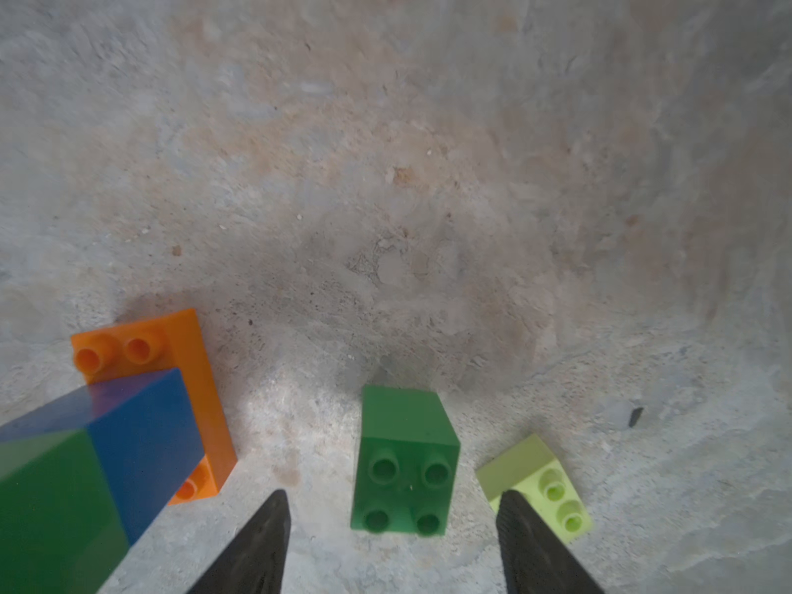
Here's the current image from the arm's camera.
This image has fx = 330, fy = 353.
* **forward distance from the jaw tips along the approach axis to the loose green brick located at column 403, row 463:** 1 cm
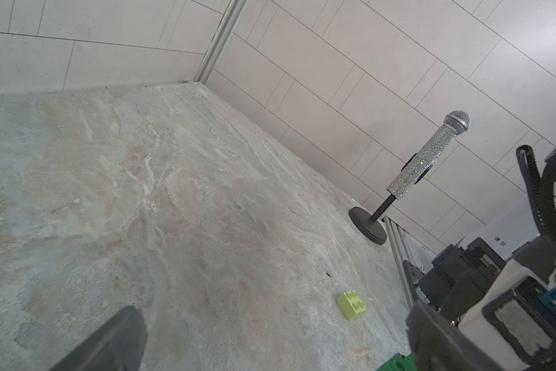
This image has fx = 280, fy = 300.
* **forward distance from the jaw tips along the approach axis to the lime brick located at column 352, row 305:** 21 cm
